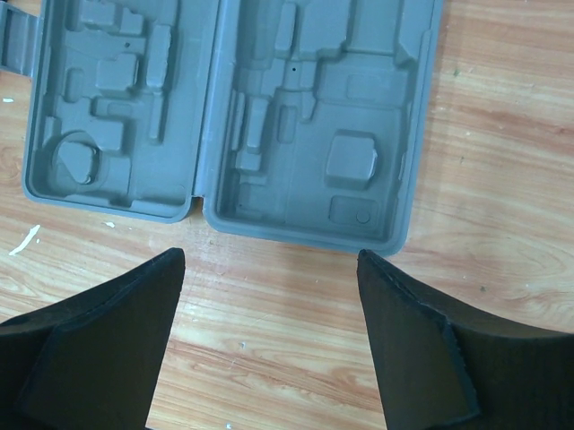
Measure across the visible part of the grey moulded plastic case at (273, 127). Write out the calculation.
Actual size ~ 25.2 cm
Edge pixels: (29, 127), (422, 127)
Size in pixels = 422 - 29 = 393 px
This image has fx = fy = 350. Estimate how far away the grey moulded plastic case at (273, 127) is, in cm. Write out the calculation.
Distance = focal length * actual size / size in pixels = 350 * 25.2 / 393 = 22.4 cm
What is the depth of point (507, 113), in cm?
21.2
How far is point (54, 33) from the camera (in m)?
0.235
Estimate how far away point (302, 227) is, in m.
0.218
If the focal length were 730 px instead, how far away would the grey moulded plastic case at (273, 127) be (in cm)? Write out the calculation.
Distance = focal length * actual size / size in pixels = 730 * 25.2 / 393 = 46.8 cm
